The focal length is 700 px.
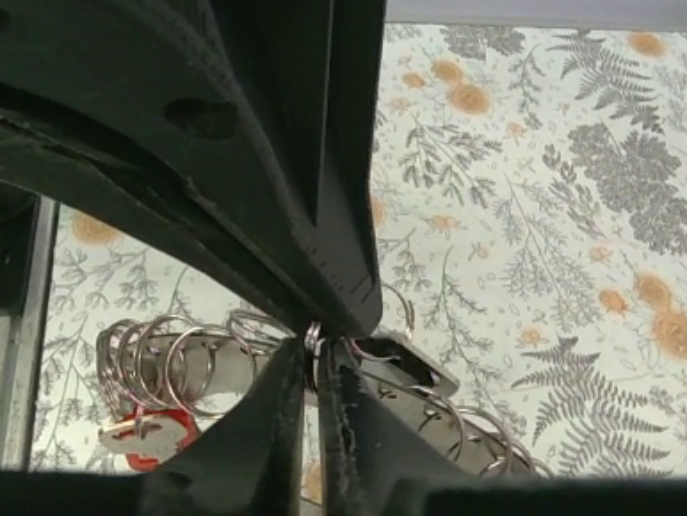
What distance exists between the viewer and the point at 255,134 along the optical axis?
0.301ft

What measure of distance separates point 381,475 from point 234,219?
48 mm

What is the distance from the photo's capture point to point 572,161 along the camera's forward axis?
0.633 m

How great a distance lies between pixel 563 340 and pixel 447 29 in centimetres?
36.1

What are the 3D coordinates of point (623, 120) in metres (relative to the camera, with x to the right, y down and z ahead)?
(0.268, -0.132, 0.676)

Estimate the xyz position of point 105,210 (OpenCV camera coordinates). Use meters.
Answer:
(-0.037, -0.007, 0.108)

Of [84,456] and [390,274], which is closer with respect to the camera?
[84,456]

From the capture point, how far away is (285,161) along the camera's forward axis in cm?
11.6

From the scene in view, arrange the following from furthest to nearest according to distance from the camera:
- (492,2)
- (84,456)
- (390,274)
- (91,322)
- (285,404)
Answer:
(492,2), (390,274), (91,322), (84,456), (285,404)

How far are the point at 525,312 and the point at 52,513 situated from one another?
1.712ft

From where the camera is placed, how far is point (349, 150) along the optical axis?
0.140 meters

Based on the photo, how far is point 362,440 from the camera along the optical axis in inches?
3.58

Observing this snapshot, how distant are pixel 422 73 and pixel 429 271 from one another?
9.06 inches

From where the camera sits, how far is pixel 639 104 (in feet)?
2.277

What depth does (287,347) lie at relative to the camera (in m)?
0.137

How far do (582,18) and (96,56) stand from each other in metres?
0.860

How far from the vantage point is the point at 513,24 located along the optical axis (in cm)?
74.1

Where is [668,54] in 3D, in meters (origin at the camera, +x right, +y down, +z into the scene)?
(0.344, -0.216, 0.748)

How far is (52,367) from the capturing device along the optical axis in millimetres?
452

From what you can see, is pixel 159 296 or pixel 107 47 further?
pixel 159 296

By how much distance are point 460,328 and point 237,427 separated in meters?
0.433

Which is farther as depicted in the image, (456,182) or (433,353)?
(456,182)

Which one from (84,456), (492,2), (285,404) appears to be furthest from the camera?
(492,2)
